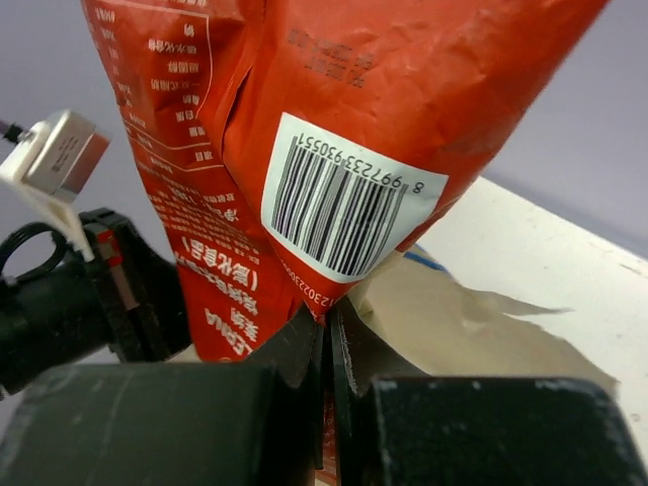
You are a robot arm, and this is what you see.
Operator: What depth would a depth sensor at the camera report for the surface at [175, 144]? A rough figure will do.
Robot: 0.14 m
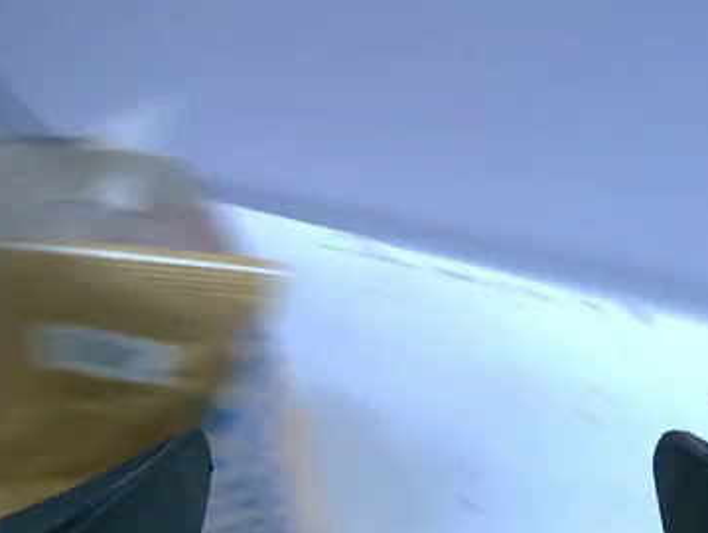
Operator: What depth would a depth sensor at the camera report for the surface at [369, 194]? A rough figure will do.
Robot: 0.67 m
